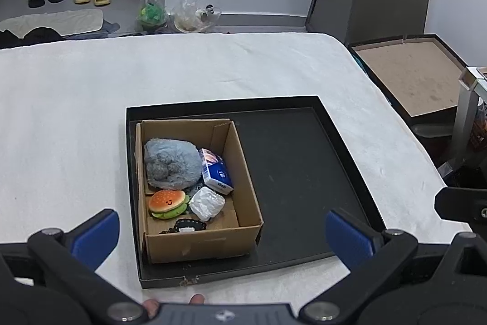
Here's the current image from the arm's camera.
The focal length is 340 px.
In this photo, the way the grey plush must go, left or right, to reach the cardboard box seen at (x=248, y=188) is right.
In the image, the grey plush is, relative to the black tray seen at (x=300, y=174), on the left.
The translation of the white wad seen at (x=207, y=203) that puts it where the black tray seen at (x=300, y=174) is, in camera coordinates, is 16.6 cm to the right, 2.3 cm up and 12.9 cm forward.
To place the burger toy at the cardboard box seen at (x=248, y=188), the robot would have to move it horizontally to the right in the image.
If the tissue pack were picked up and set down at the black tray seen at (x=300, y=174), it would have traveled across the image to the right.
